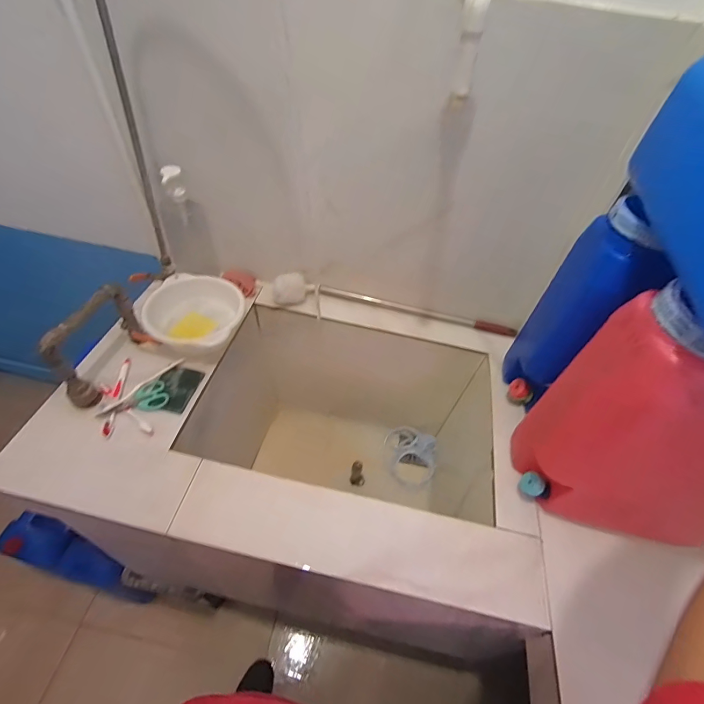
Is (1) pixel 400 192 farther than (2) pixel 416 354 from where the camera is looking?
No

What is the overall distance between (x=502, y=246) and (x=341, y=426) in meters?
0.659

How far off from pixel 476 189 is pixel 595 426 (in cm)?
49.0

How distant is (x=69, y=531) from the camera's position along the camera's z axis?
101.0 cm

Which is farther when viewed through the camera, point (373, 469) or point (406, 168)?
point (373, 469)

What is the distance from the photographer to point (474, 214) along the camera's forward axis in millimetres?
782

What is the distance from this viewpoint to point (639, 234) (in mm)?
493

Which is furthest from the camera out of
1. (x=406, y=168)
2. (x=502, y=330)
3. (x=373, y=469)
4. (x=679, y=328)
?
(x=373, y=469)

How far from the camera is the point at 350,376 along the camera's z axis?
109.7 cm

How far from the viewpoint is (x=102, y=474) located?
2.087 ft

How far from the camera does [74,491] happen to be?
0.611 meters

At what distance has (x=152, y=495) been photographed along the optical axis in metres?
0.636

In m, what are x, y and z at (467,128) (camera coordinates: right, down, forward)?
(0.204, -0.394, 0.668)

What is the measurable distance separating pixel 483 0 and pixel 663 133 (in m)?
0.297

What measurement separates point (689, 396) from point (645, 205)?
0.852 feet

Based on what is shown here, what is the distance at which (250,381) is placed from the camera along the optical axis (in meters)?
1.054

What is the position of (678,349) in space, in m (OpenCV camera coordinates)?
(0.341, -0.003, 0.397)

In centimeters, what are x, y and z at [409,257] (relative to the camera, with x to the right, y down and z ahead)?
(12.8, -20.9, 84.3)

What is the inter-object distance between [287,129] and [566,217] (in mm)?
578

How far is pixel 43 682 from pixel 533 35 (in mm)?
1955

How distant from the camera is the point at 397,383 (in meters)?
1.087

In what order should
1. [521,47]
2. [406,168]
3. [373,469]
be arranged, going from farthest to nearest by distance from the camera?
[373,469] → [406,168] → [521,47]

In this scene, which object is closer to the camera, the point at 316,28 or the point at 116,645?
the point at 316,28
